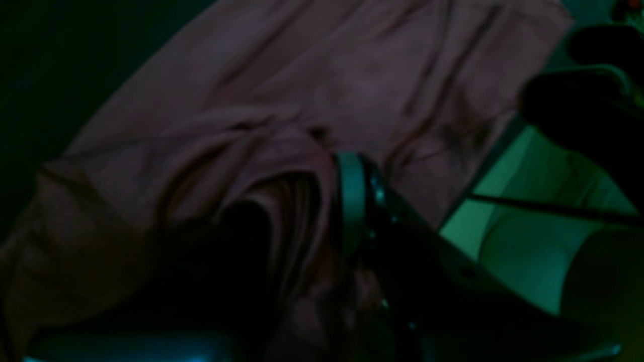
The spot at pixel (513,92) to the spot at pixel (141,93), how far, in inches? Around 10.4 inches.
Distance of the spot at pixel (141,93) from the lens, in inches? Around 4.9 inches.
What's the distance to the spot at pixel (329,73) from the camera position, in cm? Around 16.2 centimetres.
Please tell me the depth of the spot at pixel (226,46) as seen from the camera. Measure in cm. Around 13.7 centimetres.
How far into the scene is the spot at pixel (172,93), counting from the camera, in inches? Around 5.0 inches.
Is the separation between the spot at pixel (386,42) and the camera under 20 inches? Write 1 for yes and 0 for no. 1
